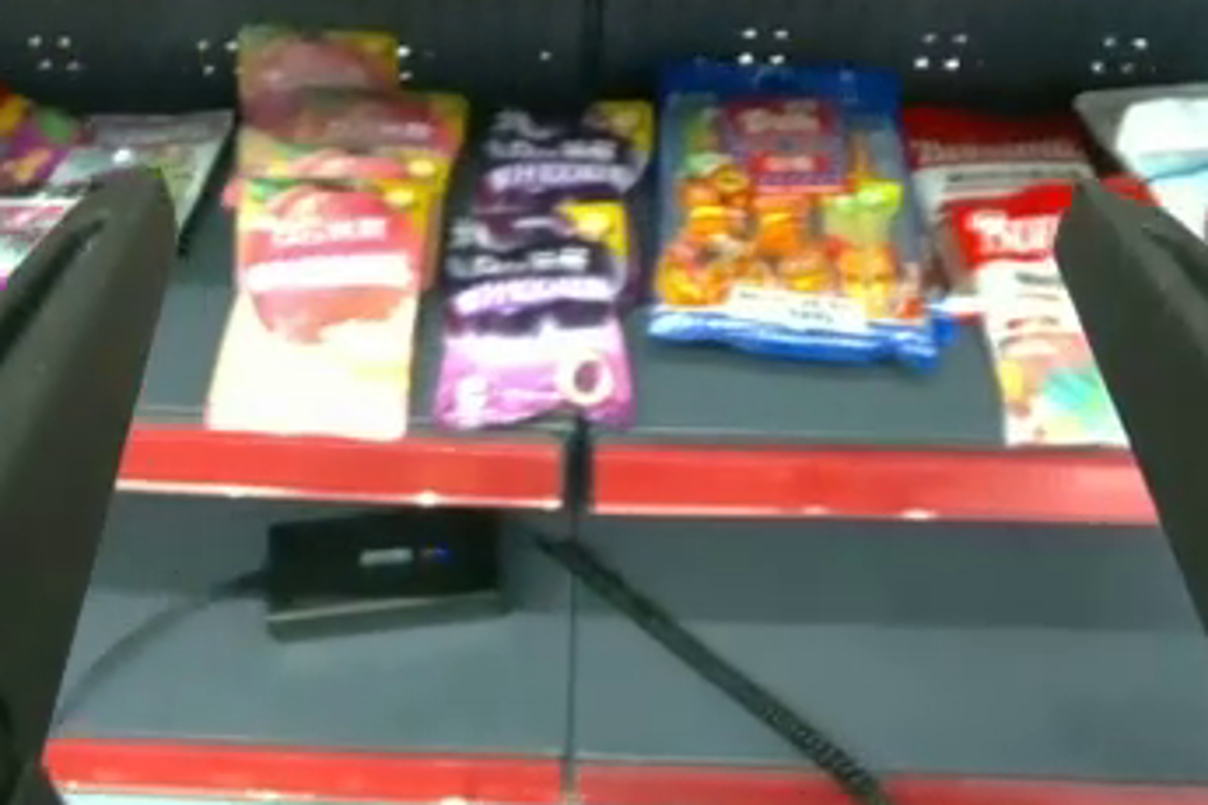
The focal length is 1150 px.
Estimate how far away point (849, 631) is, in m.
0.953
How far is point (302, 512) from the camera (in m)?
0.998
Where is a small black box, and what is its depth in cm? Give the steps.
Location: (383, 565)
Edge pixels: (267, 582), (497, 560)
Apparent size = √((497 − 267)² + (582 − 560)²) = 231 px
Real size ≈ 18.9 cm
Depth = focal length × real size ÷ apparent size = 1150 × 18.9 ÷ 231 = 94.1 cm
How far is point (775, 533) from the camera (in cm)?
100.5
